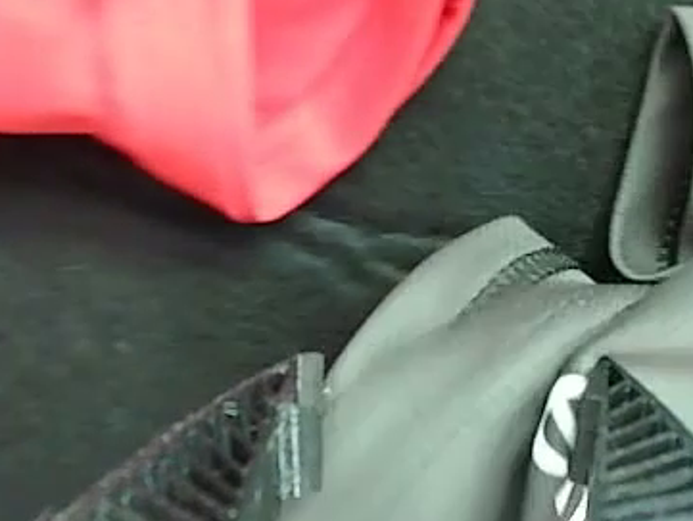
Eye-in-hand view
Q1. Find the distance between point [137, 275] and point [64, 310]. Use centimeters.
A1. about 1.7 cm

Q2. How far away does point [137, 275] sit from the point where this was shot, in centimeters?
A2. about 18.0 cm

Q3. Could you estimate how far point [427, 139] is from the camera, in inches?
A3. about 6.6 in

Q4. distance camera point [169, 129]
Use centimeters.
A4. about 16.0 cm

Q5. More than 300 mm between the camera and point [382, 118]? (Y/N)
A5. N

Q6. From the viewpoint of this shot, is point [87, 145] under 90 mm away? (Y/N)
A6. N

